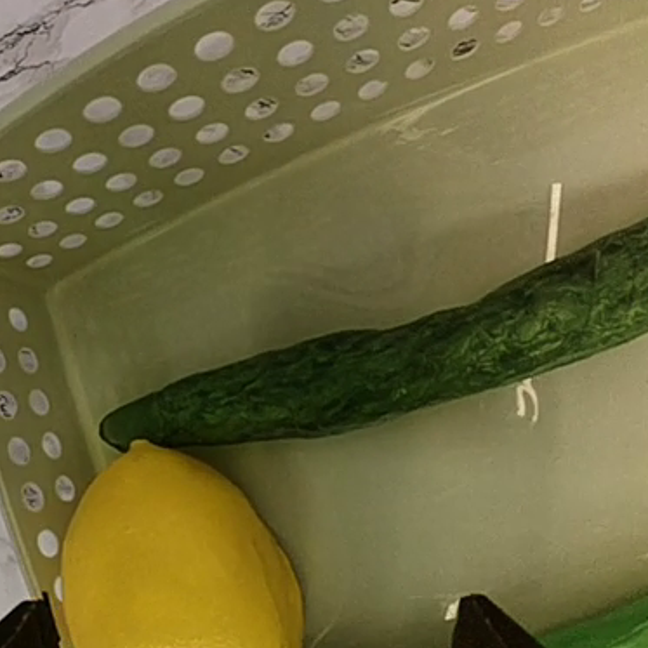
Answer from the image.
Making a two-panel strip of the dark green cucumber at pixel (462,344) and the yellow lemon at pixel (181,591) arranged as they are in the photo, which panel goes on the right, the yellow lemon at pixel (181,591) or the dark green cucumber at pixel (462,344)?

The dark green cucumber

Reading the objects left to right like words in a sentence, does the dark green cucumber at pixel (462,344) come before or after the yellow lemon at pixel (181,591)?

After

